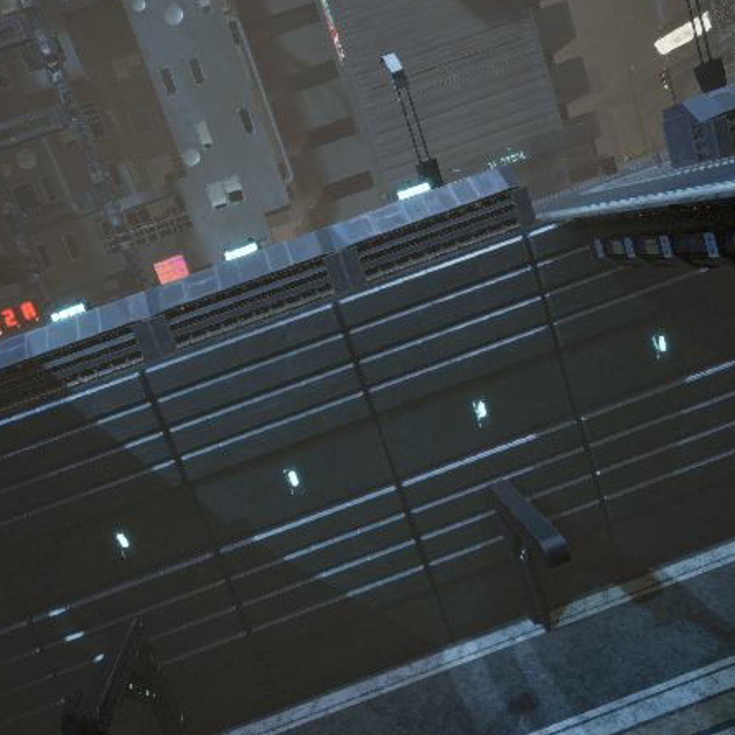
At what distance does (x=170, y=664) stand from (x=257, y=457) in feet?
23.7

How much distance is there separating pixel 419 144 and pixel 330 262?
13.2m

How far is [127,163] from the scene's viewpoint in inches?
1060

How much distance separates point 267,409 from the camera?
15.6 meters

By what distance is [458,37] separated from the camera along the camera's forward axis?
24.7 meters

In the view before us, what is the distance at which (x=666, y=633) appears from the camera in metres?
16.6

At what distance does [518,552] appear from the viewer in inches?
684

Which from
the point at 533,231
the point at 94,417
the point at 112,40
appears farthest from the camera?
the point at 112,40

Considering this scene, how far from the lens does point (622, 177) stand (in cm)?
2314

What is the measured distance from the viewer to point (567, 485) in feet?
58.0

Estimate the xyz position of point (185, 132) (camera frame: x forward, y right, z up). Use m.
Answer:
(24.92, -9.18, 11.84)

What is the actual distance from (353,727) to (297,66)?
2851cm

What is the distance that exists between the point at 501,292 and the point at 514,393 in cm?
322

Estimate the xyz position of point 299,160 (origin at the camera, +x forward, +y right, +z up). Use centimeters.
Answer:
(2749, -375, 1125)

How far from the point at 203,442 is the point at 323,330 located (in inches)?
192

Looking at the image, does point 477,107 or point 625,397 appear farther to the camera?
point 477,107

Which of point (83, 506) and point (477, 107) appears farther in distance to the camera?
point (477, 107)

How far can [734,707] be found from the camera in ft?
46.6

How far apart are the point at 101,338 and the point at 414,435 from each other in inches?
389

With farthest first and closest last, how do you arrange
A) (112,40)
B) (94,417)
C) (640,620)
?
(112,40) > (640,620) > (94,417)

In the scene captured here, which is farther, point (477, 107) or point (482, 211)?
point (477, 107)

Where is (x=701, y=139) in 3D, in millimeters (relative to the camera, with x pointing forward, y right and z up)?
(17034, 10438, 7264)

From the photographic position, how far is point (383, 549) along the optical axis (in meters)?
17.3
